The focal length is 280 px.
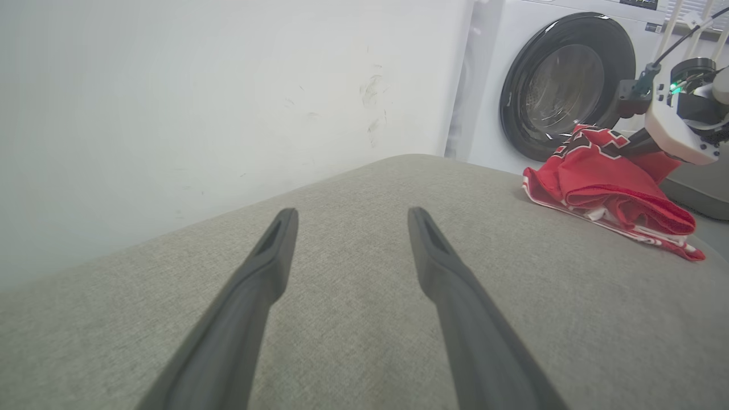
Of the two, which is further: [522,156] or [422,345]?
[522,156]

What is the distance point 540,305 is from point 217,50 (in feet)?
1.62

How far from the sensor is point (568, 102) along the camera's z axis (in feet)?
3.19

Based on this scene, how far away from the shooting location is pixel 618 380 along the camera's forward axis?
0.15 metres

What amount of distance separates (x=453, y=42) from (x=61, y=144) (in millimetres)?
996

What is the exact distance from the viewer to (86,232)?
342mm

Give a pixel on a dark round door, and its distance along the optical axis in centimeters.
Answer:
(564, 85), 95.4 centimeters

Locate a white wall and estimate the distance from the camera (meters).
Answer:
[200,102], 0.407 meters

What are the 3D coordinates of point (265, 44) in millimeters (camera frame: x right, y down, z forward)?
(-162, -247, 457)

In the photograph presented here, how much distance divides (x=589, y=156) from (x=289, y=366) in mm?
403

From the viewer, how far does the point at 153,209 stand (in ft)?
1.30

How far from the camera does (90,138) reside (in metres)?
0.32

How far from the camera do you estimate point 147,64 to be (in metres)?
0.35

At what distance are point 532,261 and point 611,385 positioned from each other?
0.11 meters

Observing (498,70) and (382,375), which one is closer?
(382,375)

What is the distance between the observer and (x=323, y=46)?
54.7 cm

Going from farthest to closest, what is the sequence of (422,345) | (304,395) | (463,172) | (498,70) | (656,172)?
(498,70) → (463,172) → (656,172) → (422,345) → (304,395)

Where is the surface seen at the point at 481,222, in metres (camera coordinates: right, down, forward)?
(0.129, 0.030, 0.307)

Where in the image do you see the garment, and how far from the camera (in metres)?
[603,188], 0.314 metres

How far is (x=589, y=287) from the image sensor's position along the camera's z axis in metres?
0.22
